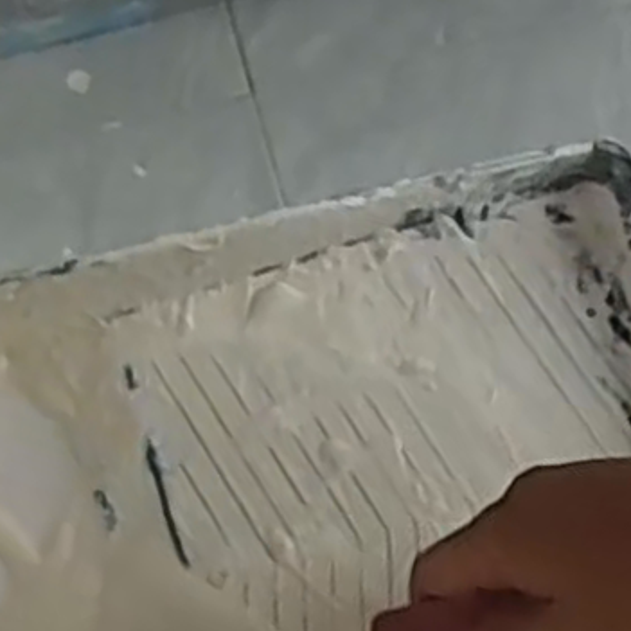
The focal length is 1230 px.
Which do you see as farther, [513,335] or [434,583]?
[513,335]

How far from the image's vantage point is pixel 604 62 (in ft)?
3.703

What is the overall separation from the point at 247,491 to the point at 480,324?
0.126m

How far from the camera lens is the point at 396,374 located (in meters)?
0.542

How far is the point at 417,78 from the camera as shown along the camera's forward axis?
3.633 ft

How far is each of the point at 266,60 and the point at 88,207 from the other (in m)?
0.204

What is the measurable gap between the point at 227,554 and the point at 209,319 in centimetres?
10.5

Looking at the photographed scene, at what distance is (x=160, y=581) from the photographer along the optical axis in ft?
1.685

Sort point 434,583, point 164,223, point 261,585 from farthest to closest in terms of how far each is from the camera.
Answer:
1. point 164,223
2. point 261,585
3. point 434,583

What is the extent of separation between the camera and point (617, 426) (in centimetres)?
53.4

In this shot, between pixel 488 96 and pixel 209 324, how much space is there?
2.042ft

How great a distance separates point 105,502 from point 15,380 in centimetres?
7.1

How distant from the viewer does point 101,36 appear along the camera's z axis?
109.8 cm

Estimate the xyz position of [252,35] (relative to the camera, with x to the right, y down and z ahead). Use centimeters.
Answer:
(-5.7, -24.5, 111.5)

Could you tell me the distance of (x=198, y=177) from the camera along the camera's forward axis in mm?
1072

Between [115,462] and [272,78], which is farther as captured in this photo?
[272,78]

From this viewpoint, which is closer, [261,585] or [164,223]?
[261,585]

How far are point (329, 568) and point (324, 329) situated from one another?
0.347 ft

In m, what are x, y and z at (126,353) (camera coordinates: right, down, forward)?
(-0.084, 0.017, 0.544)

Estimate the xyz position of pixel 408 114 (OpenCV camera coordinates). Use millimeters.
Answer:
(79, -171, 1096)

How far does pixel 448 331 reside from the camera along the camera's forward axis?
546mm

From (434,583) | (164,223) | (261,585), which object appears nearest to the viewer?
(434,583)

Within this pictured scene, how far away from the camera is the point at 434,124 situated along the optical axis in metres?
1.095
